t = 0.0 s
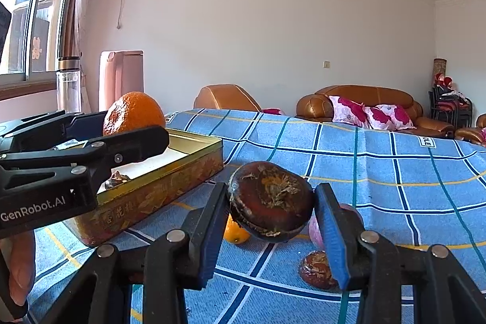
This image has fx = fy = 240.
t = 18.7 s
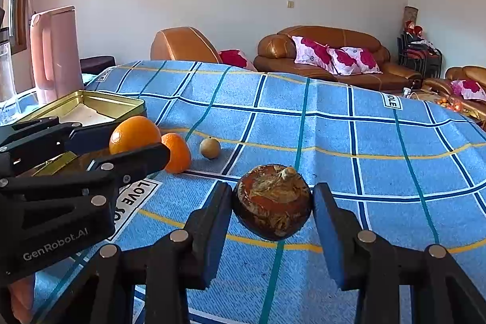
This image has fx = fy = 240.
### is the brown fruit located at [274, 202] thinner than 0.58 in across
No.

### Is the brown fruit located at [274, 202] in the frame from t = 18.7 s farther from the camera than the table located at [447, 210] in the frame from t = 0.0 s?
No.

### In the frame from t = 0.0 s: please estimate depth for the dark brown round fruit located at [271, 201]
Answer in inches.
Approx. 4.0 in.

